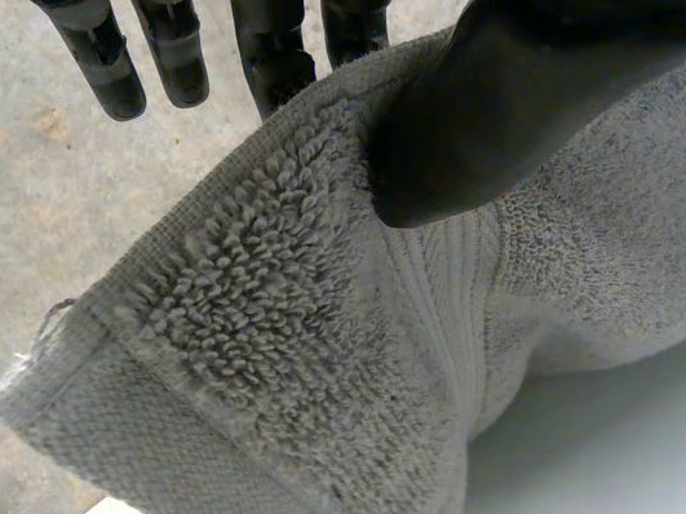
Looking at this photo, what's the depth of point (70, 82), in cm?
Answer:
Roughly 58.4 cm
Looking at this photo, what's the depth of point (1, 506), in cm?
Answer:
Roughly 59.2 cm
Looking at this photo, what's the depth of point (136, 54), in cm?
Answer:
Roughly 60.8 cm
Looking at this photo, what's the depth of point (31, 8), in cm?
Answer:
Roughly 56.2 cm
Looking at this photo, what's the depth of point (122, 4), in cm?
Answer:
Roughly 59.7 cm
Looking at this photo, what's the depth of point (120, 16), in cm?
Answer:
Roughly 59.8 cm
